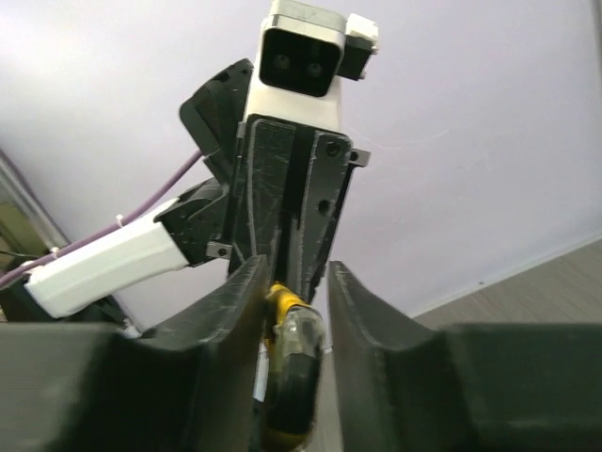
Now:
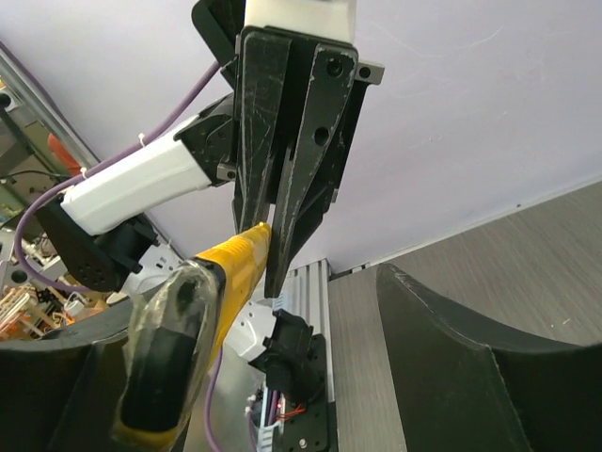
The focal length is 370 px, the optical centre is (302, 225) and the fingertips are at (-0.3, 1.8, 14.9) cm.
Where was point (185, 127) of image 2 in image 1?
[166, 210]
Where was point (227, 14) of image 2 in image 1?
[212, 112]
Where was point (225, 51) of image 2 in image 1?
[208, 142]
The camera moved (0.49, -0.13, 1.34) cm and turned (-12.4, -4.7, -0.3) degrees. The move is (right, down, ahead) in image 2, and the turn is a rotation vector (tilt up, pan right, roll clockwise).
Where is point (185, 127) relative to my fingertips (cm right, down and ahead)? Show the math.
Match in image 1: (166, 210)
Lens distortion: small
With the camera's turn undone = (166, 210) rotated by (12.4, 4.7, 0.3) degrees = (196, 129)
Disparity in x = 196 - 185 = 11 px
Pixels from centre = 196 - 302 = -106 px
Depth = (focal length × move right - pixels from centre × move ahead) / disparity = (370 × 0.49 - (-106) × 1.34) / 11 = (181.3 - (-142.04)) / 11 = 323.34 / 11 = 29.4 cm
Right of the camera = (x - centre x) × depth / focal length = (185 - 302) × 29.4 / 370 = -9.3 cm
Down from the camera = (y - centre y) × depth / focal length = (127 - 225) × 29.4 / 370 = -7.8 cm
From the fingertips = (right, down, depth) - fingertips = (-9.3, -7.8, 29.4) - (-0.3, 1.8, 14.9) = (-9.0, -9.6, 14.5) cm
Between the fingers? no
